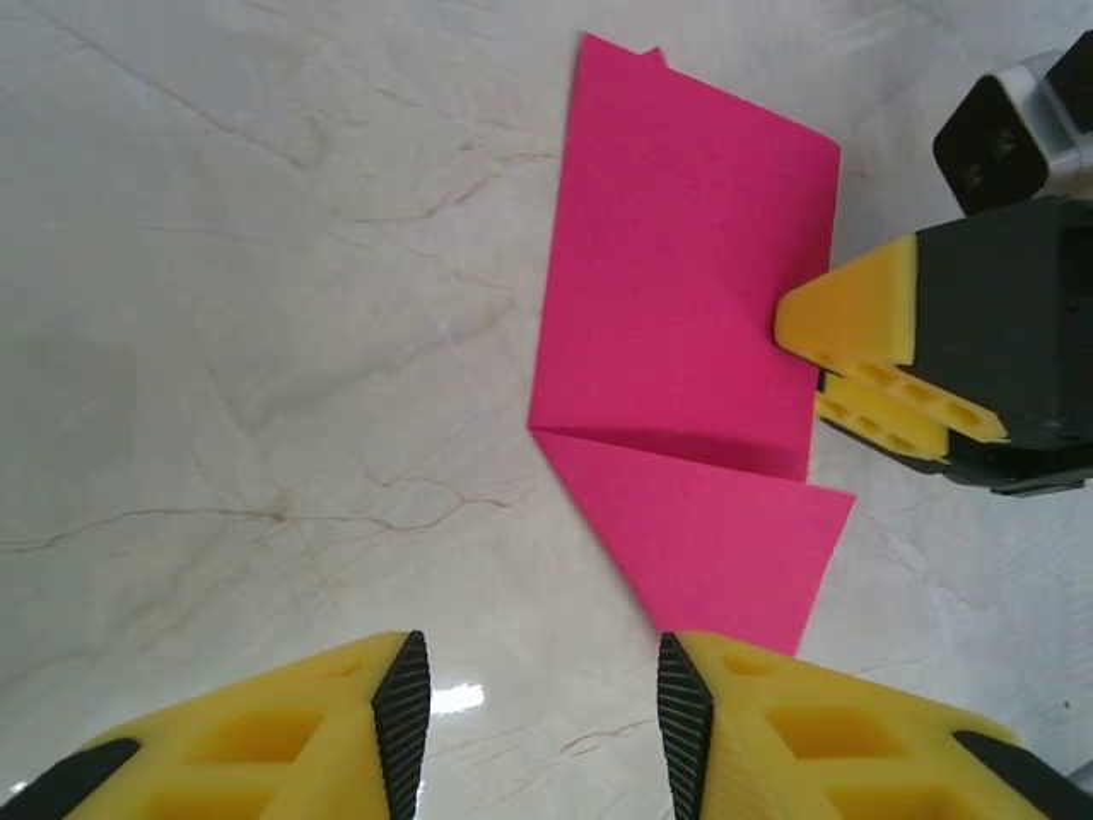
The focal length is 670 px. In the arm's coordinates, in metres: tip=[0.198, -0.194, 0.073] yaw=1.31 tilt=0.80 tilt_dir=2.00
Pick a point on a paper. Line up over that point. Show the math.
Paper: pixel (695, 197)
Spot straight below the gripper: (367, 588)
Gap right in the picture ≈ 0.095 m
Gap up in the picture ≈ 0.098 m
Picture right, in the arm's axes = (cos(yaw), sin(yaw)) = (cos(1.31), sin(1.31)) = (0.258, 0.966)
Picture up, in the arm's axes = (-sin(yaw), cos(yaw)) = (-0.966, 0.258)
Move = gap right × picture right + gap up × picture up = 0.095 × (0.258, 0.966) + 0.098 × (-0.966, 0.258) = (-0.070, 0.117) m
Target = tip + move = (0.198, -0.194) + (-0.070, 0.117) = (0.128, -0.077) m
Distance to move = √((-0.070)² + 0.117²) = 0.136 m
Lined up to begin with (within 0.02 m)? 0.136 ≥ 0.02, so no
